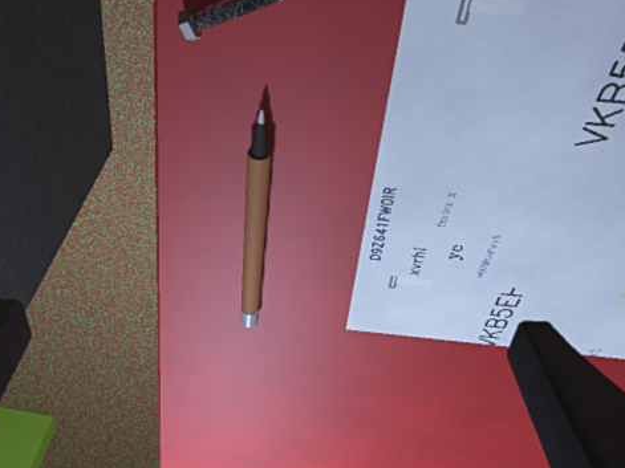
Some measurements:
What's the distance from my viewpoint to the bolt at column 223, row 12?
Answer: Approximately 18.0 centimeters.
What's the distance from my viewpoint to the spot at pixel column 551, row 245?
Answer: Approximately 25.5 centimeters.
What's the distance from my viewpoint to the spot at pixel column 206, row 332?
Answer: Approximately 32.9 centimeters.
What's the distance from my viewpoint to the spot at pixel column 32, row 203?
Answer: Approximately 74.4 centimeters.
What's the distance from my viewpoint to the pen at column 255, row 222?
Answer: Approximately 24.5 centimeters.
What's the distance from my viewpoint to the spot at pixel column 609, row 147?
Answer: Approximately 21.6 centimeters.
